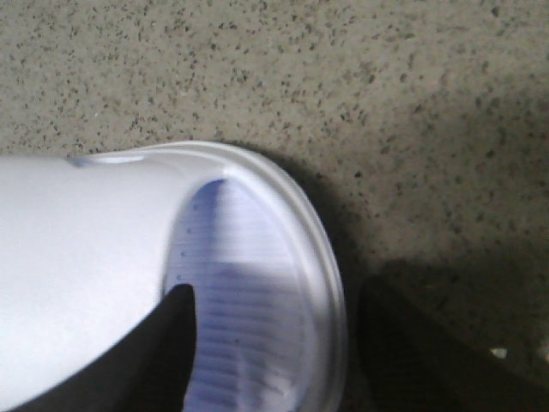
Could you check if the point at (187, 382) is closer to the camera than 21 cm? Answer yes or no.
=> yes
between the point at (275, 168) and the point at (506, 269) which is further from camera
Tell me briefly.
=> Probably the point at (275, 168).
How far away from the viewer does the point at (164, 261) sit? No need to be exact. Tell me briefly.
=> Its depth is about 13 cm.
